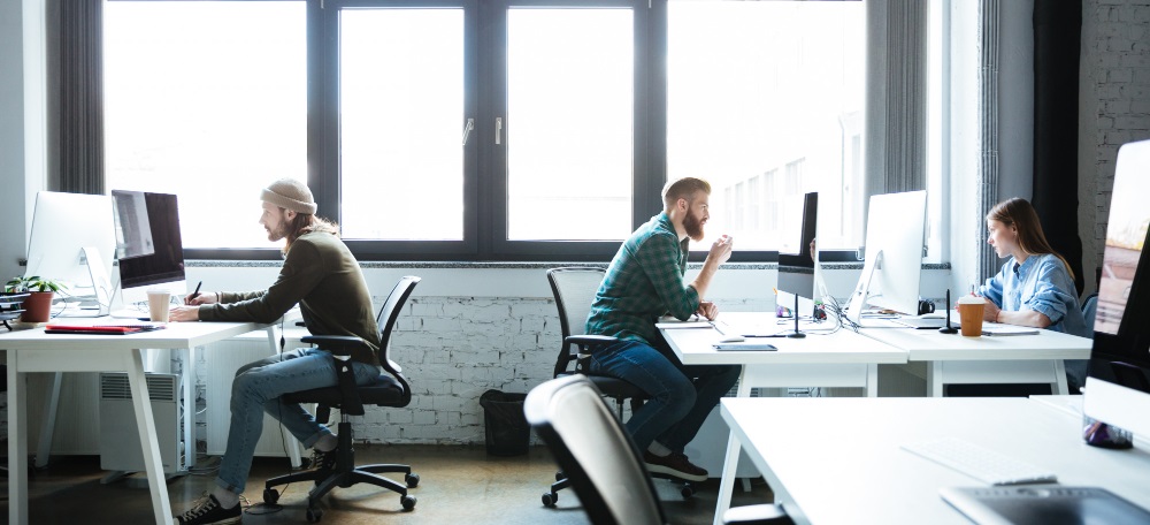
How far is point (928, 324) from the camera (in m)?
3.39
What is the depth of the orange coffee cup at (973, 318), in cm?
295.9
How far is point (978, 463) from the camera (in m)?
1.33
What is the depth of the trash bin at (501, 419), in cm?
410.9
